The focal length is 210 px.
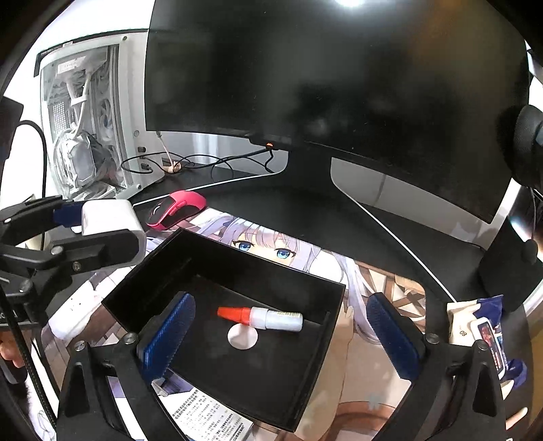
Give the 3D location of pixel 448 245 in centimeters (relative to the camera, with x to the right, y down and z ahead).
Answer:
(34.0, 1.8, 32.1)

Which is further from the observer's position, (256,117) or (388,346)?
(256,117)

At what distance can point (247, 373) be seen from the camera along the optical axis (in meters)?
0.157

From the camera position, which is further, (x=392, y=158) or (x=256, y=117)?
(x=256, y=117)

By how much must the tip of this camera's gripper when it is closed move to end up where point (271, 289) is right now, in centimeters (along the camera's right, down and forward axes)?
(-1.0, 1.5, 6.6)

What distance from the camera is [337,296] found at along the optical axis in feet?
0.515

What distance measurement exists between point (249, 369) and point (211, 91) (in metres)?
0.343

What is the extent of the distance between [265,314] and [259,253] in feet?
0.359

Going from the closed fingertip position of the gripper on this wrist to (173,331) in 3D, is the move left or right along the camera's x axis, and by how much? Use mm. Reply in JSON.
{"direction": "left", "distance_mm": 50}

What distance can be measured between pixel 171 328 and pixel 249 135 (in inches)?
9.73

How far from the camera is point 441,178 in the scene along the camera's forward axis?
0.172 meters

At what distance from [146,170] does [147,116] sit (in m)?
0.138

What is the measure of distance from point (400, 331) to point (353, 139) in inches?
7.73

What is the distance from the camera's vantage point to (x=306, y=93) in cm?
19.0

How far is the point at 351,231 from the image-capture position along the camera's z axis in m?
0.333

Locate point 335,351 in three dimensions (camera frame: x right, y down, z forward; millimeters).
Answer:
(55, 115, 179)

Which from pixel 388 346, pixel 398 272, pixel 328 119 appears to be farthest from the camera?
pixel 398 272

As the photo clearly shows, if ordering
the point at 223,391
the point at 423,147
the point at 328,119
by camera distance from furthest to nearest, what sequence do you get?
the point at 328,119, the point at 423,147, the point at 223,391

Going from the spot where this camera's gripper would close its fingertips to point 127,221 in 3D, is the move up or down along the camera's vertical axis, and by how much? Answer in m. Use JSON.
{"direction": "up", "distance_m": 0.045}

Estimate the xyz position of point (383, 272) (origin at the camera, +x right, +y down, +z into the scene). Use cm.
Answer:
(14.4, 5.1, 26.4)

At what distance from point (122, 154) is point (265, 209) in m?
0.355

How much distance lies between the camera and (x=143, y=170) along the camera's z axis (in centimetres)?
39.6

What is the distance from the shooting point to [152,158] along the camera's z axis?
397 millimetres

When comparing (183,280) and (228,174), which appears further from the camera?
(228,174)

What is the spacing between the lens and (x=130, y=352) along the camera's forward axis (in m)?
0.053

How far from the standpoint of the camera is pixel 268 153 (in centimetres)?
45.5

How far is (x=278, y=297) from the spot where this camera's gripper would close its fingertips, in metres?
0.073
